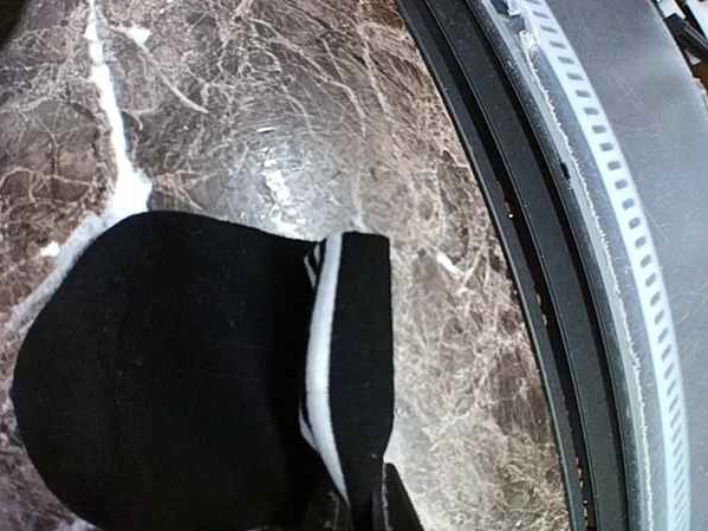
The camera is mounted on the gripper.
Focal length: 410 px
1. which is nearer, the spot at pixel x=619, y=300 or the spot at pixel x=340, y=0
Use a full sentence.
Of the two, the spot at pixel x=619, y=300 and the spot at pixel x=340, y=0, the one nearest the camera is the spot at pixel x=340, y=0.
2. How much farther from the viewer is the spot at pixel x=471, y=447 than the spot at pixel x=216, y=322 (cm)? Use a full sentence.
Seen from the camera, the spot at pixel x=471, y=447 lies further off than the spot at pixel x=216, y=322 by about 2.9cm.
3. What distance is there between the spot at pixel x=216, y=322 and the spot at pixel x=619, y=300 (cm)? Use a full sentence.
The distance of the spot at pixel x=216, y=322 from the spot at pixel x=619, y=300 is about 17.1cm.
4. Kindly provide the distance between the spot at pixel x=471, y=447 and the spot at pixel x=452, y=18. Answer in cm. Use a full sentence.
distance from the spot at pixel x=471, y=447 to the spot at pixel x=452, y=18 is roughly 17.5cm
